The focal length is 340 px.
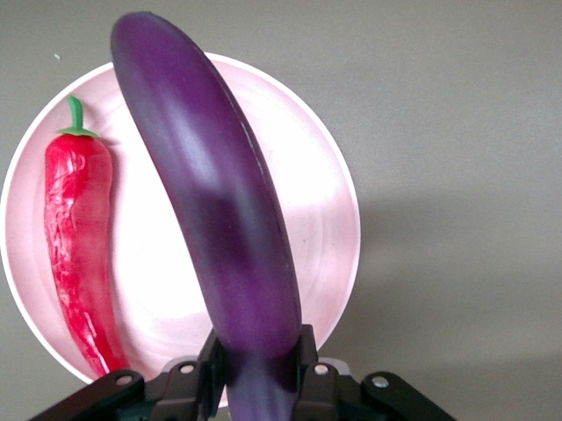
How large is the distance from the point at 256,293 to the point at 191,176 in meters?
0.045

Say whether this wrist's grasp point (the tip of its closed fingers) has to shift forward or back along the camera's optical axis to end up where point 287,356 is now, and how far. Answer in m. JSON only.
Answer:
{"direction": "back", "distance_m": 0.036}

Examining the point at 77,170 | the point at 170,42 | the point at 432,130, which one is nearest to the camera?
the point at 170,42

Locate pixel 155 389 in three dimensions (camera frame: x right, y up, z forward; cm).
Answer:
(-4.2, -5.8, 11.1)

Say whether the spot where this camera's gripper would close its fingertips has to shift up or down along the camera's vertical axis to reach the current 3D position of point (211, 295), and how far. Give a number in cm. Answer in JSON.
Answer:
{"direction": "up", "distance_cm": 3.4}

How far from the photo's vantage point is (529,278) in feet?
0.667

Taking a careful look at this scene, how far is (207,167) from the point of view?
0.345ft

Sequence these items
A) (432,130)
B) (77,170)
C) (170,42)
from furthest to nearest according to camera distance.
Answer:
(432,130)
(77,170)
(170,42)

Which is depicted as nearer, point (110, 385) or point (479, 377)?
point (110, 385)

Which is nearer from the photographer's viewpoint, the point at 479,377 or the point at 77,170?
the point at 77,170

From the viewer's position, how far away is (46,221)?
179 mm

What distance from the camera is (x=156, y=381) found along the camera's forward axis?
0.119 metres

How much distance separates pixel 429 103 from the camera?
0.653 feet

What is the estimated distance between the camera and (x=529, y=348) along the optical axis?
8.11 inches

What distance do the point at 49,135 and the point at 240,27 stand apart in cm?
12.4

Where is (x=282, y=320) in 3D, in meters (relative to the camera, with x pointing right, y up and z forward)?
(-0.001, -0.038, 0.123)

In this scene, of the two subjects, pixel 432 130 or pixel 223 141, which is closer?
pixel 223 141

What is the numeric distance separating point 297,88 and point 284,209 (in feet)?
0.238

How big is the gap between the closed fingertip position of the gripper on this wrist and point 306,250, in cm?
5.9

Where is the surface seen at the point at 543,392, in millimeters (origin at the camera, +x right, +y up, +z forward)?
(159, -109, 207)

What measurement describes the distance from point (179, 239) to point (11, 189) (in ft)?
0.306

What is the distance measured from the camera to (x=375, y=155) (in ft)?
0.663

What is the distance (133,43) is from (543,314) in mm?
254

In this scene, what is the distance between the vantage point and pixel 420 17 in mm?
197

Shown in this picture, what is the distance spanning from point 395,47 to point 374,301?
152 mm

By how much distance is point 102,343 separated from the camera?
18.8 cm

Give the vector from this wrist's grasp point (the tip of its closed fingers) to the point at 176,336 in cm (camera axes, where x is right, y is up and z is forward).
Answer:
(-5.6, -1.3, 4.4)
